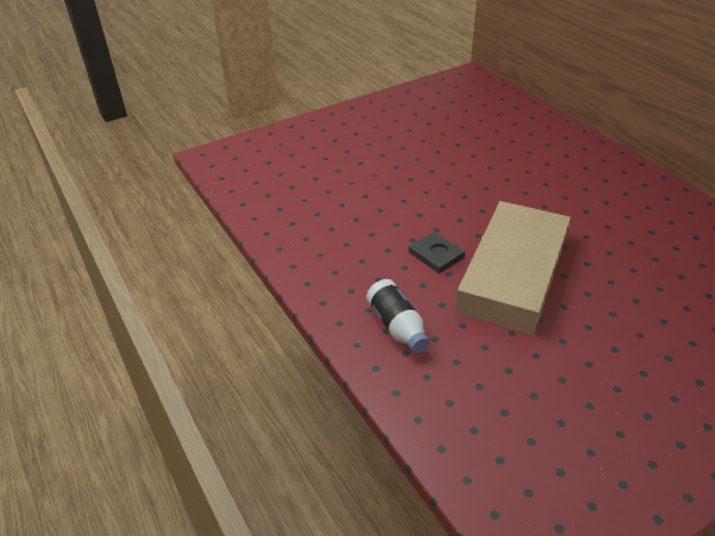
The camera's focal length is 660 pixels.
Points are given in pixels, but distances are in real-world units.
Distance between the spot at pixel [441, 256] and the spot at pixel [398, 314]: 19.5cm
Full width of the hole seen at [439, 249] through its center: 3.2cm
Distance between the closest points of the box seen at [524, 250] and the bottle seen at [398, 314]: 7.0cm
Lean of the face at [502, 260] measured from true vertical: 90°
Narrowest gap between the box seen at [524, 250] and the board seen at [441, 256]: 2.6cm
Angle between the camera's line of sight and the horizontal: 42°
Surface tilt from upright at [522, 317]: 0°
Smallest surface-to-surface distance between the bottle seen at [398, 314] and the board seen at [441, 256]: 9.7cm
